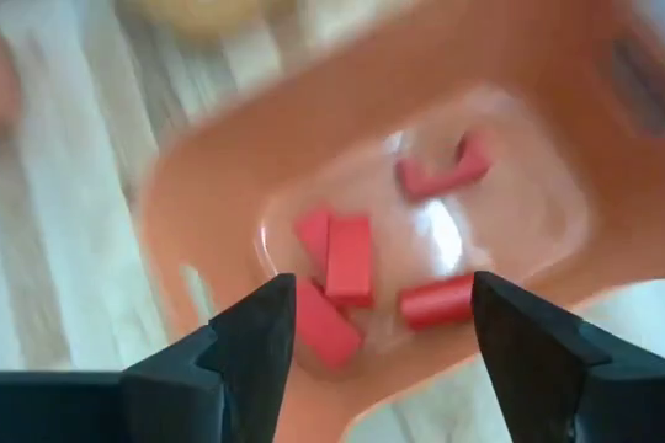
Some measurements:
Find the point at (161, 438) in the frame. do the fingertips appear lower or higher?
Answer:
Higher.
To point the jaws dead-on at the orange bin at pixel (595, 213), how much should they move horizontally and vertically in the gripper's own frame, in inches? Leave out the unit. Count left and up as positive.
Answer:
[-6.3, -1.2]
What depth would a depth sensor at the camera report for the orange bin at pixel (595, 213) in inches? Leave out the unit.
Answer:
10.5
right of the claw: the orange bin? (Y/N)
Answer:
Y.
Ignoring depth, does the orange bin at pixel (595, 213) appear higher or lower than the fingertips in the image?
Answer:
Higher.
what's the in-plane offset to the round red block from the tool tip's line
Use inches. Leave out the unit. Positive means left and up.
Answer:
[-1.9, -3.2]
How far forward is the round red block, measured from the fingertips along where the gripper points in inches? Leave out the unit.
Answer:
4.9
